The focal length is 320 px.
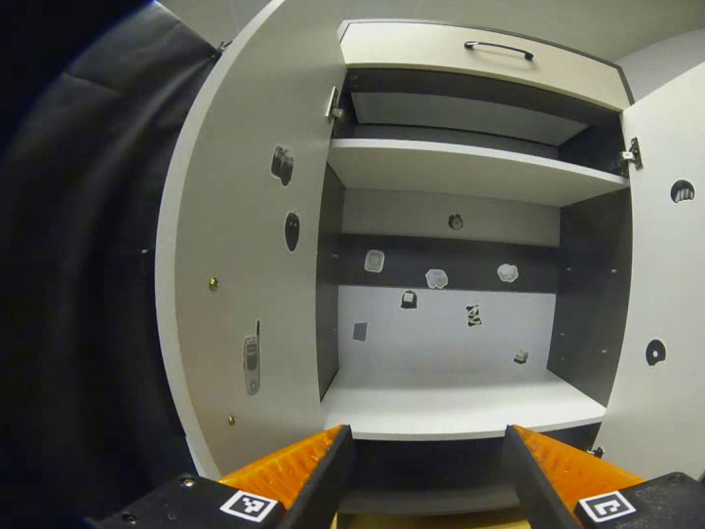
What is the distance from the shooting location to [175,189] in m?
0.128

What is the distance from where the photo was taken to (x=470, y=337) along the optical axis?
60.0 cm

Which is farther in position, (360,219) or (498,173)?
(360,219)

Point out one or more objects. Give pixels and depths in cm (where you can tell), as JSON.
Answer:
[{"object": "handle", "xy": [498, 48]}, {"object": "open cabinet", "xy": [451, 407], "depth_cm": 42.2}]

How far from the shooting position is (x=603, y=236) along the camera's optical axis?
1.328 ft

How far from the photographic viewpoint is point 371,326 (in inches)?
25.23

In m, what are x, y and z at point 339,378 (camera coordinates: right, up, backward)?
(-0.033, -0.250, -0.577)

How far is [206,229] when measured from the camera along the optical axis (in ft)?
0.504

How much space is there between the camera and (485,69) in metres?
0.350

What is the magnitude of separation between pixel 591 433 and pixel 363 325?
1.658ft

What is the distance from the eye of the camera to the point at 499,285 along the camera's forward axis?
1.937 feet

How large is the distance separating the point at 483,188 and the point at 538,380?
450 mm

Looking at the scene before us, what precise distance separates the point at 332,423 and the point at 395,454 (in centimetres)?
26.4

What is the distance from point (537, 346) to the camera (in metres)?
0.570

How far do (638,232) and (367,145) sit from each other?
0.416 metres

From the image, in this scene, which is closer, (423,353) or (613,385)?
(613,385)

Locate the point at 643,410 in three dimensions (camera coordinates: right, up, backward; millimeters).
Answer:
(363, -212, -225)
